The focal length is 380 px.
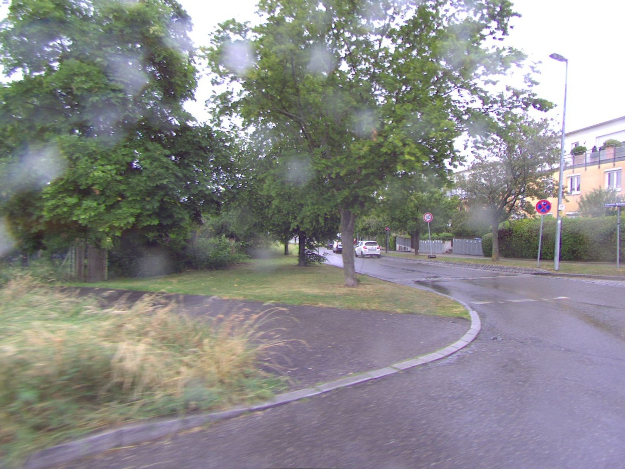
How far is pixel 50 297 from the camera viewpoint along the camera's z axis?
7.06m

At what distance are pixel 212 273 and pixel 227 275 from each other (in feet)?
4.28

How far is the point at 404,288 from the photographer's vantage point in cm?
1058

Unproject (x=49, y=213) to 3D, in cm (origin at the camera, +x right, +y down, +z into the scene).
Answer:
(-796, -61, 1145)

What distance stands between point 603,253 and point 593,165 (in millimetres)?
10623

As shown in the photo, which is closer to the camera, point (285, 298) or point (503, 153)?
point (285, 298)

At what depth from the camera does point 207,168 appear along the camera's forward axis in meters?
15.4

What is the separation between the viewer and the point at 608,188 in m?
22.7

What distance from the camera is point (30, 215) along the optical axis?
11914mm

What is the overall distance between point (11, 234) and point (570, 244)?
995 inches

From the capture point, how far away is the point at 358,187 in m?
9.80

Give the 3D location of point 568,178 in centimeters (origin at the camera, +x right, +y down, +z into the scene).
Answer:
(1986, -421, 3034)

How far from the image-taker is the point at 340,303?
810 cm

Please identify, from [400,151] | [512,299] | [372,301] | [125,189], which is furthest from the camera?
[125,189]

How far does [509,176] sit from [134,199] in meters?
16.4

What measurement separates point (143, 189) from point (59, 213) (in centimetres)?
256

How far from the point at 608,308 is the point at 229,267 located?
15.1 meters

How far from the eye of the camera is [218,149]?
17.5 meters

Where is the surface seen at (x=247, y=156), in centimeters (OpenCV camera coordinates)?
(-290, -335, 1713)

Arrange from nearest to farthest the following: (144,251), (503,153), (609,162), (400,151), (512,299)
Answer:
(400,151) < (512,299) < (144,251) < (503,153) < (609,162)

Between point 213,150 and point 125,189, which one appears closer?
point 125,189

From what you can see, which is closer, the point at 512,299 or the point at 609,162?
the point at 512,299

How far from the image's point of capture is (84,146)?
11.7m
